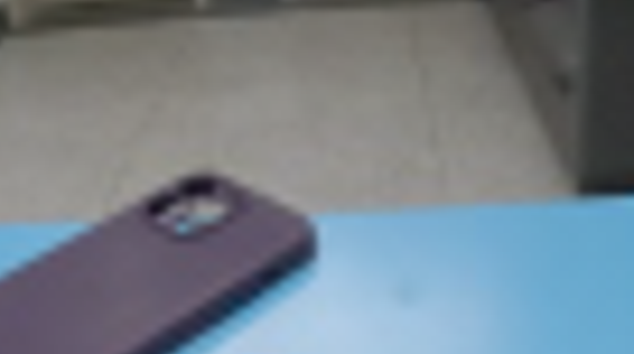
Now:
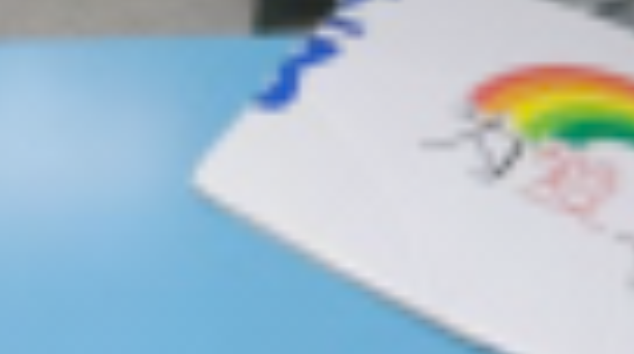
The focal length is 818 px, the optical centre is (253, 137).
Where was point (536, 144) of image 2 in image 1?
out of view
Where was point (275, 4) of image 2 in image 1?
[595, 194]
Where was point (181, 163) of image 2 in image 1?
out of view
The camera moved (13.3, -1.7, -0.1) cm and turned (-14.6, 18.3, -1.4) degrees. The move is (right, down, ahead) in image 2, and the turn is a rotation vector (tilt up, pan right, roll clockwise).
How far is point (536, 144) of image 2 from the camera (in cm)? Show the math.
In image 1: out of view, so can't triangulate
Depth by eye ≈ 33.3 cm
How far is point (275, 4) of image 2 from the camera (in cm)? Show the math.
In image 1: (595, 194)
Lens distortion: too large to triangulate
Depth by eye ≈ 173.6 cm
